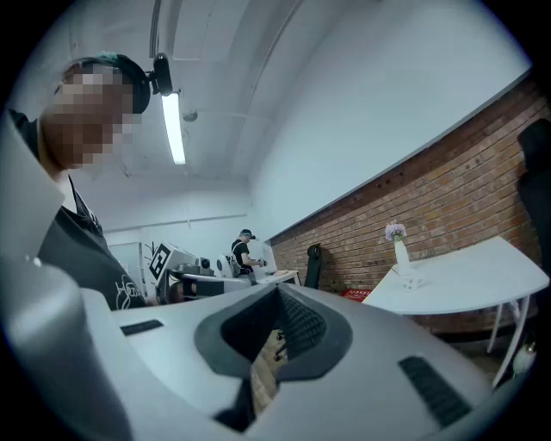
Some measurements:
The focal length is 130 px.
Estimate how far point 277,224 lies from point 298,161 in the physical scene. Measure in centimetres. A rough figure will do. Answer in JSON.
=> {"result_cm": 107}
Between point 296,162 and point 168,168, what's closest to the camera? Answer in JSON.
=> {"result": "point 296,162"}
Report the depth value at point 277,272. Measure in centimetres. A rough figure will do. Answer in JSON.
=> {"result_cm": 234}
